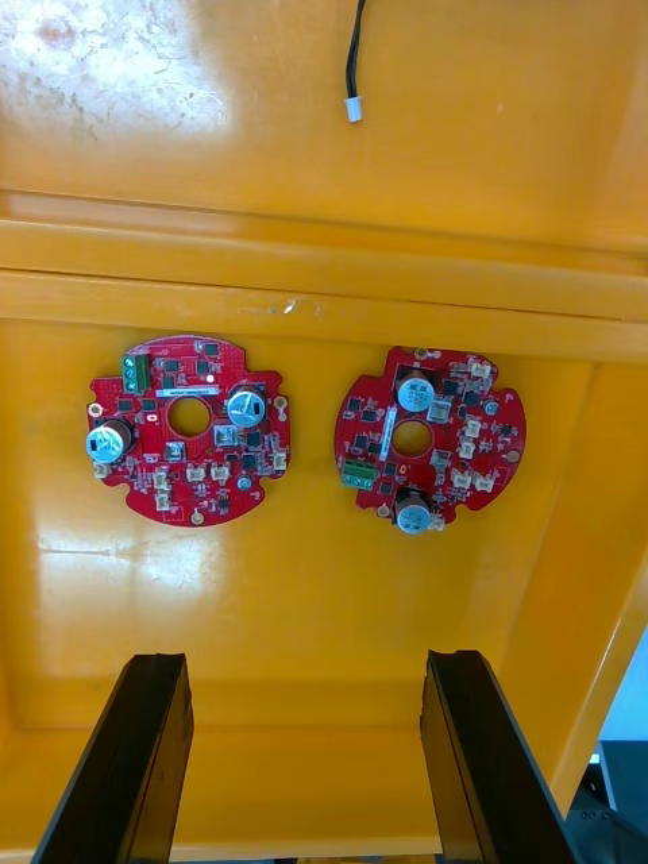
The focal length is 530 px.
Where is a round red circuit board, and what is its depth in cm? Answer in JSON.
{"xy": [475, 442], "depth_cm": 25.3}
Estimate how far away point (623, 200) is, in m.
0.228
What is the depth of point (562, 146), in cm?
21.8
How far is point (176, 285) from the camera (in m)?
0.167
